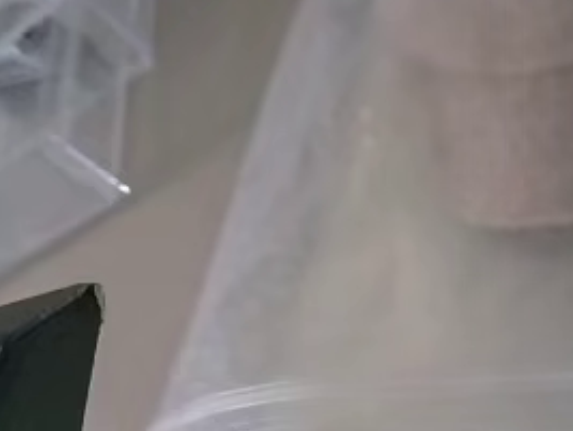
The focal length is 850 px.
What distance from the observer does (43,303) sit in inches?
3.60

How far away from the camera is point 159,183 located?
27.1cm

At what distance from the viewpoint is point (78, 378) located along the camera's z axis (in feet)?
0.30

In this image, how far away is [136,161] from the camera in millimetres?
289

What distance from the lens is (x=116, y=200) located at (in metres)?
0.28

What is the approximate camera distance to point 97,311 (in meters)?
0.10
